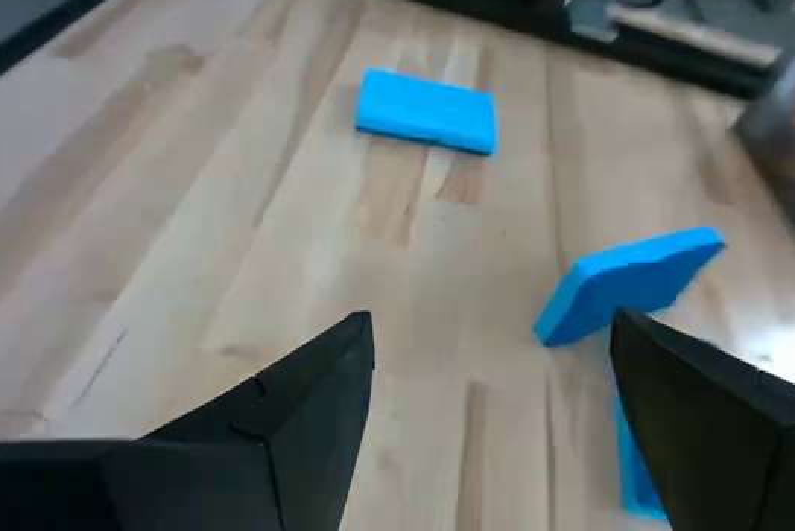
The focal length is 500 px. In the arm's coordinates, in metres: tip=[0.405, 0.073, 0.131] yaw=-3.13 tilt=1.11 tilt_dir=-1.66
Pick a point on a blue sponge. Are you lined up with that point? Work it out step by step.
Blue sponge: at (418, 110)
Spot straight below the gripper: (417, 514)
Gap right in the picture ≈ -0.017 m
Gap up in the picture ≈ 0.268 m
Picture right, in the arm's axes = (cos(yaw), sin(yaw)) = (cos(-3.13), sin(-3.13)) = (-1.000, -0.012)
Picture up, in the arm's axes = (-sin(yaw), cos(yaw)) = (0.012, -1.000)
Move = gap right × picture right + gap up × picture up = -0.017 × (-1.000, -0.012) + 0.268 × (0.012, -1.000) = (0.020, -0.268) m
New position = tip + move = (0.405, 0.073) + (0.020, -0.268) = (0.425, -0.195) m
Distance to move = √(0.020² + (-0.268)²) = 0.269 m
Lined up (within 0.02 m)? 0.269 ≥ 0.02, so no
